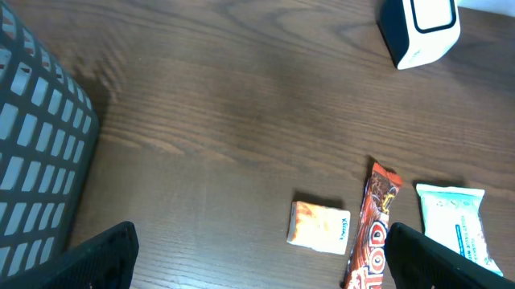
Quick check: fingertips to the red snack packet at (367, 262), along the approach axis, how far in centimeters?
16.0
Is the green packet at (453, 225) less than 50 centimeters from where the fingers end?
yep
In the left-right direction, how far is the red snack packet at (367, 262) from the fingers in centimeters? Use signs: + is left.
-13.7
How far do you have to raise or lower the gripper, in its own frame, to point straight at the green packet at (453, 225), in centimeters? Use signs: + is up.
-17.7
